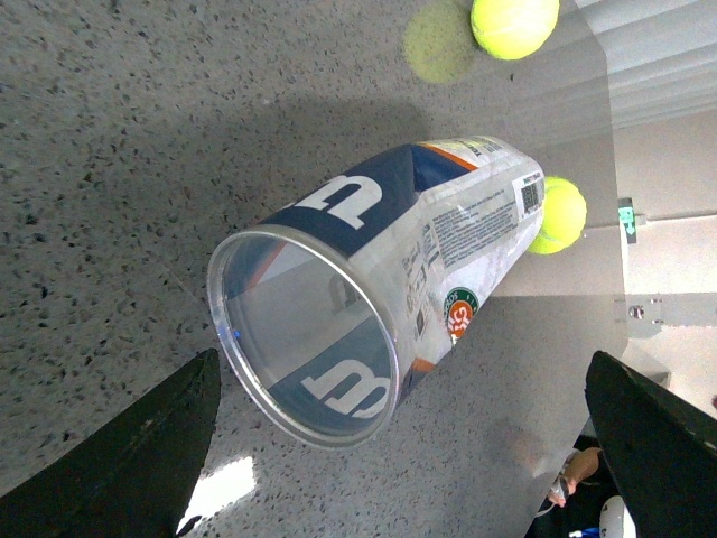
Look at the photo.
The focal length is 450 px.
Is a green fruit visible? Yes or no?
no
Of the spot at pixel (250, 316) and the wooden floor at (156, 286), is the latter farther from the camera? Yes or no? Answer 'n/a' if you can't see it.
n/a
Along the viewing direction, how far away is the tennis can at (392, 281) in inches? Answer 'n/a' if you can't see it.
around 4.9 inches
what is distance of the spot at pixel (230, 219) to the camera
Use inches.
around 6.7 inches
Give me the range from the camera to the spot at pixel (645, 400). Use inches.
around 3.2 inches
